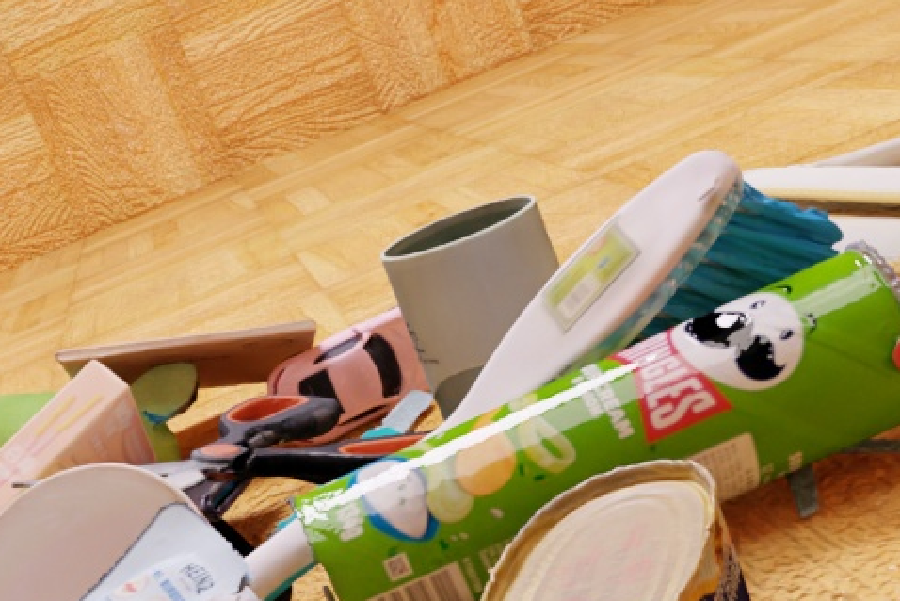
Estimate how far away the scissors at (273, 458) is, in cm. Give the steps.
Edges: (148, 466), (430, 397)
True span across the line of sight ≈ 14.0 cm
Span in the image = sqrt((430 - 148)^2 + (466 - 397)^2) = 290 px
Focal length ≈ 1730 px
Distance from the camera = focal length * true span / span in the image = 1730 * 14.0 / 290 = 83.5 cm
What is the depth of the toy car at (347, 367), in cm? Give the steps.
Edges: (269, 393), (403, 317)
True span across the line of sight ≈ 8.8 cm
Span in the image = sqrt((403 - 269)^2 + (393 - 317)^2) = 154 px
Distance from the camera = focal length * true span / span in the image = 1730 * 8.8 / 154 = 98.9 cm
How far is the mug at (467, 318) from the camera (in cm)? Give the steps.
Edges: (393, 243), (456, 408)
True span across the line of sight ≈ 9.0 cm
Span in the image = sqrt((456 - 393)^2 + (408 - 243)^2) = 177 px
Distance from the camera = focal length * true span / span in the image = 1730 * 9.0 / 177 = 88.0 cm
